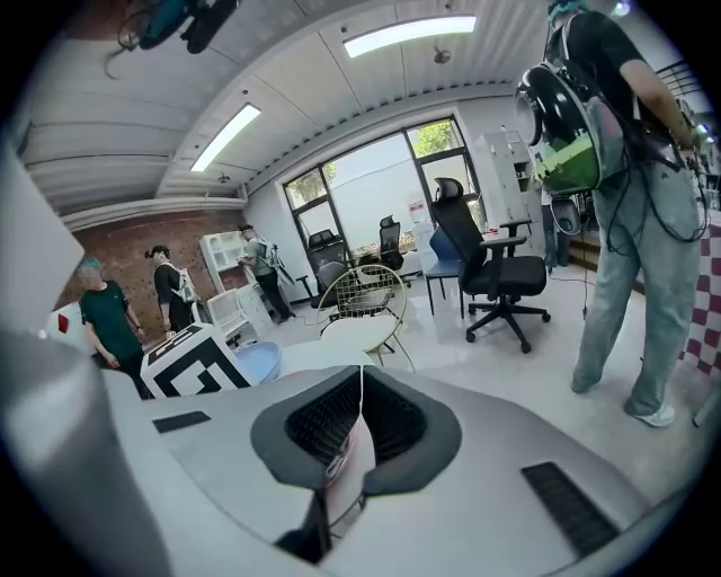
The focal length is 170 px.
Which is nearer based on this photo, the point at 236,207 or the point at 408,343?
the point at 408,343

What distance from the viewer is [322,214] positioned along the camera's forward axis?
3183mm

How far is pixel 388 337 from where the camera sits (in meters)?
0.721

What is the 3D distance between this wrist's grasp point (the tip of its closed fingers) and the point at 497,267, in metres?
0.987

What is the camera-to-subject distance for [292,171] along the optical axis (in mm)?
2762

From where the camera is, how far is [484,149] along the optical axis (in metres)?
1.633

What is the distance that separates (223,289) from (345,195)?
2.699 metres

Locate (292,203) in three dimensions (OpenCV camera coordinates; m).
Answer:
(-1.452, -1.630, 3.234)

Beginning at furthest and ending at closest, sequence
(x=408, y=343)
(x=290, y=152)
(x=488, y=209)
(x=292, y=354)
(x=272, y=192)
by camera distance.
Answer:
(x=272, y=192) → (x=290, y=152) → (x=488, y=209) → (x=408, y=343) → (x=292, y=354)

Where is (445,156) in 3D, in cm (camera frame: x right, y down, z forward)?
(137.9, -206.7, 226.9)

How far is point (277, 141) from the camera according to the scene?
2101 millimetres

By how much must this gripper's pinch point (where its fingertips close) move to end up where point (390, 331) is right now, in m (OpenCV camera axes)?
(0.138, 0.179, 0.650)

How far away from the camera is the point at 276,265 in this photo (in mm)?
2593

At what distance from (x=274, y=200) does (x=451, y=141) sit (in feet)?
11.231

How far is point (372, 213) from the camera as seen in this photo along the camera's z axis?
9.563ft

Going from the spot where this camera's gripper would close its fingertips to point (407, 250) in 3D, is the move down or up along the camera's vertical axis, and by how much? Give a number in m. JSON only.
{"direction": "up", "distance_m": 0.605}

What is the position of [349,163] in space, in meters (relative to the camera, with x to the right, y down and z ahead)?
(-0.218, -2.124, 2.721)

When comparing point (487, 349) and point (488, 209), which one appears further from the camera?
point (488, 209)

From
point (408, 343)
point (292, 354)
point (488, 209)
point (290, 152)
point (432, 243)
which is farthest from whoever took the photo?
point (290, 152)

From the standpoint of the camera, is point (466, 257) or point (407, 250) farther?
point (407, 250)

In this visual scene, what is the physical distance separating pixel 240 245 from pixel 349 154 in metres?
2.650

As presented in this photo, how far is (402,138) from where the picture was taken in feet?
7.711

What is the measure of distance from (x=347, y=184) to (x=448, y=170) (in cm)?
178.0

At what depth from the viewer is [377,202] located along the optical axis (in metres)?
2.830

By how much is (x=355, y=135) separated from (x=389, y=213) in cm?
144.3

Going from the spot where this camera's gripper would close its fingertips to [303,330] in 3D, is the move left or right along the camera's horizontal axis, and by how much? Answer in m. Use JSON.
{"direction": "left", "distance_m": 0.787}

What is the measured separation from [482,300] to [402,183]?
7.365ft
